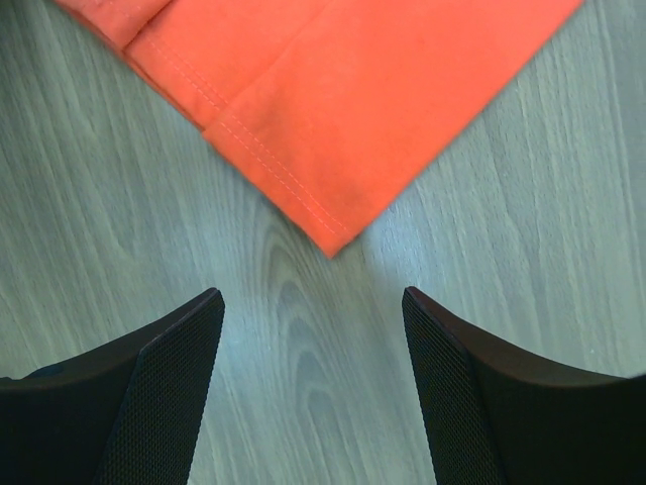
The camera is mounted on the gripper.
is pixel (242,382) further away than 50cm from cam Nope
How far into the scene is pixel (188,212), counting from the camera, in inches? 8.2in.
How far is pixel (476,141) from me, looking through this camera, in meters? That's 0.211m.
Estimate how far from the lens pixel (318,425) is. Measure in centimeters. The camera is 23.1cm from pixel (318,425).
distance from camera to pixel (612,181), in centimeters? The camera is 21.8cm from pixel (612,181).
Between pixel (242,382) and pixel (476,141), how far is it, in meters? Around 0.184m, point to point.
